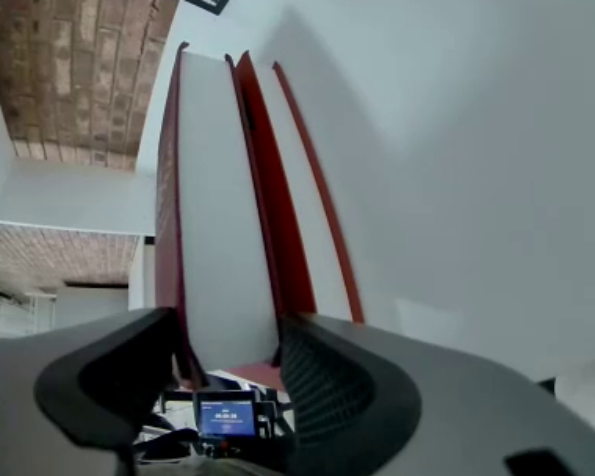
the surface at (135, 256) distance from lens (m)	1.39
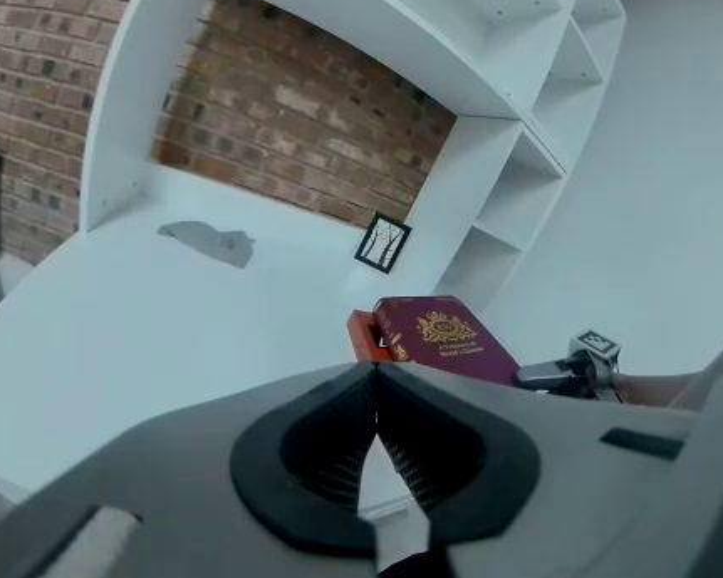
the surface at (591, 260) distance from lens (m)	0.73
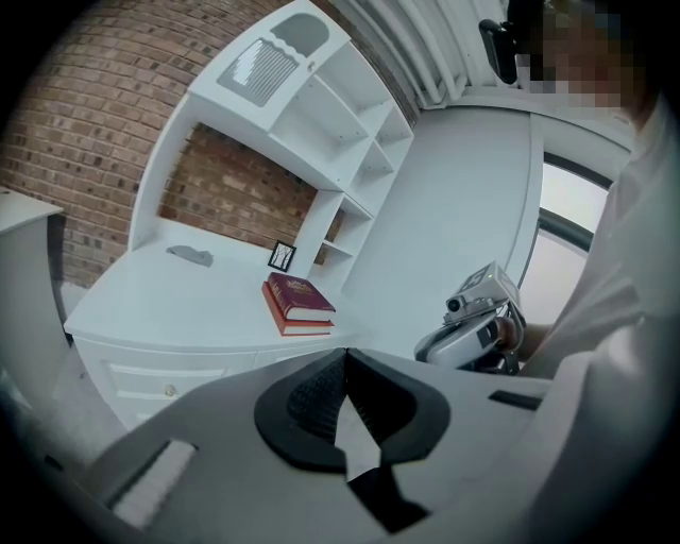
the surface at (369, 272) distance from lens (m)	1.27
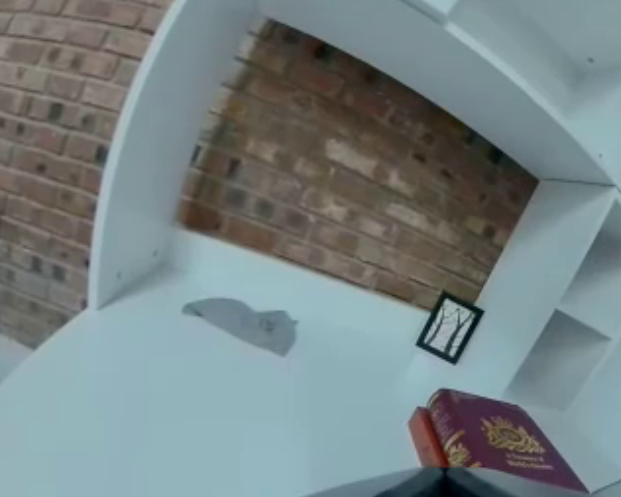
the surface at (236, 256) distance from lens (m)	0.64
